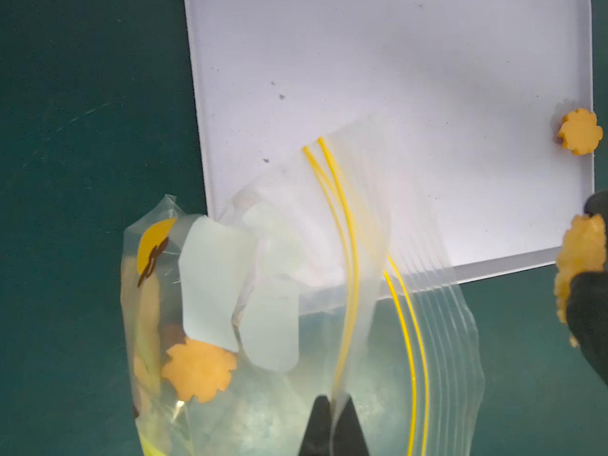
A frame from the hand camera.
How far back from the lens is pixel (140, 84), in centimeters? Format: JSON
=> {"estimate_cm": 22.1}
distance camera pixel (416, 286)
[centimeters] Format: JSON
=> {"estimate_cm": 27.5}
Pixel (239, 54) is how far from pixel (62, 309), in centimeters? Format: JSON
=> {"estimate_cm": 19.3}
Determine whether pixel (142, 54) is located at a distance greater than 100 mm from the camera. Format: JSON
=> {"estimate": true}
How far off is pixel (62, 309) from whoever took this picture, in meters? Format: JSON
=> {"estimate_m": 0.215}
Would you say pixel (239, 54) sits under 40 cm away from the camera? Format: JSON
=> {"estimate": true}
